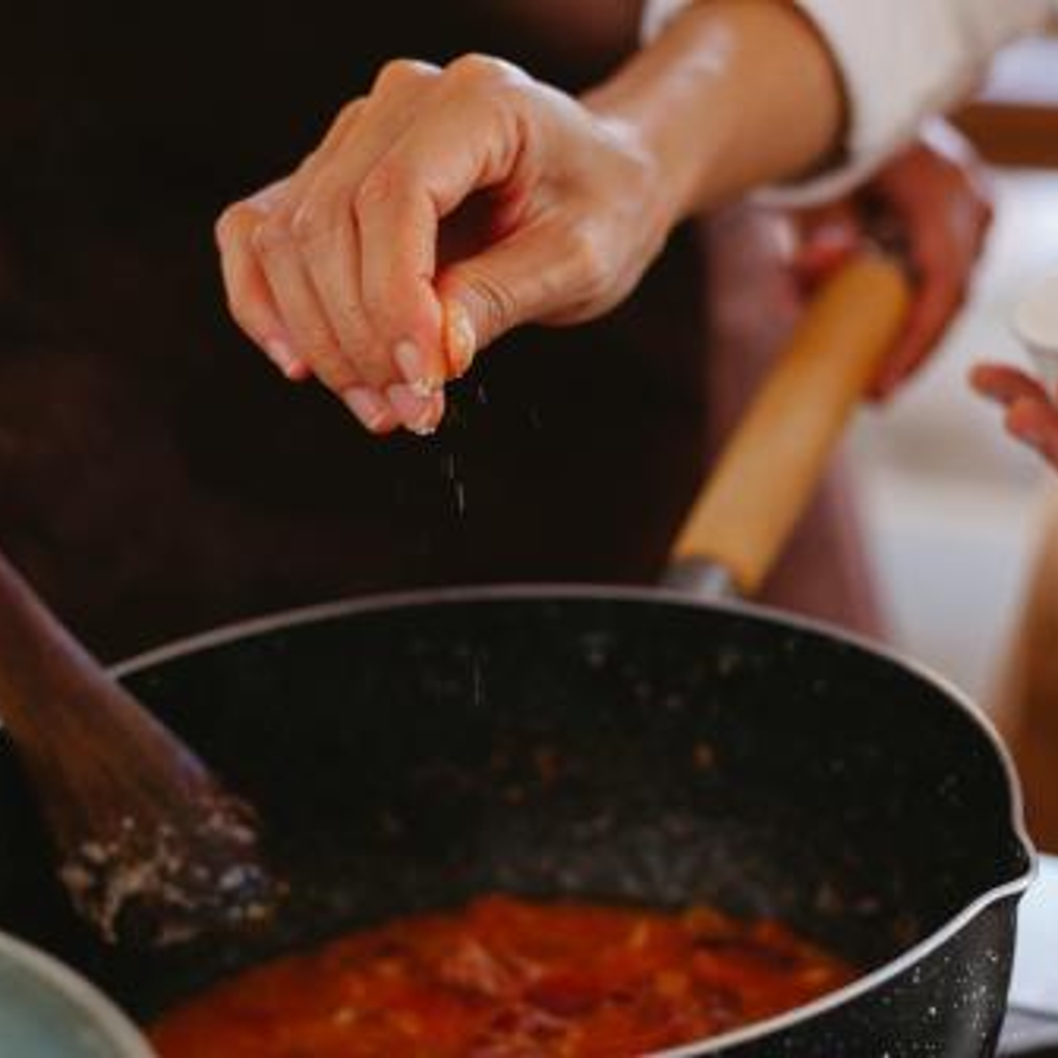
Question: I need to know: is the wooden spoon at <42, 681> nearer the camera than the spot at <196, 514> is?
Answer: Yes

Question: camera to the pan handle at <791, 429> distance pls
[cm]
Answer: 105.8 cm

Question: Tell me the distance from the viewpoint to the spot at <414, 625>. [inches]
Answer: 39.6 in

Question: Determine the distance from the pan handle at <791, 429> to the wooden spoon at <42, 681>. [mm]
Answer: 250 mm

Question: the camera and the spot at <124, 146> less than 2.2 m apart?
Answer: Yes

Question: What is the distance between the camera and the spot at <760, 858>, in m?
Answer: 1.025 m

